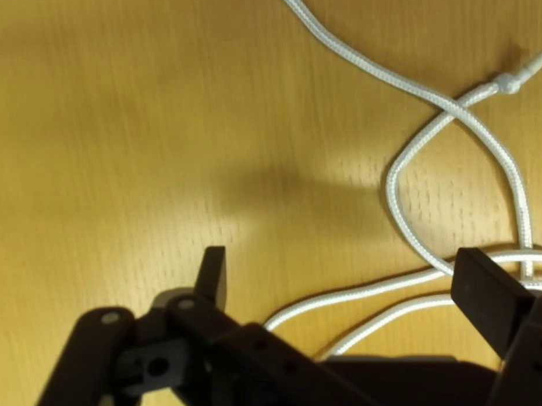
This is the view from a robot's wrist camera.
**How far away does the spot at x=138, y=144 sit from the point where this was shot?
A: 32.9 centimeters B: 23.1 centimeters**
B: 23.1 centimeters

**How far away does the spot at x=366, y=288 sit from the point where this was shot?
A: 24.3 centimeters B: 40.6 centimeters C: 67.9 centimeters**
A: 24.3 centimeters

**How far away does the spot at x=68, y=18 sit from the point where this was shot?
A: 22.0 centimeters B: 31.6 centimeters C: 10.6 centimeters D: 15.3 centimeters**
A: 22.0 centimeters

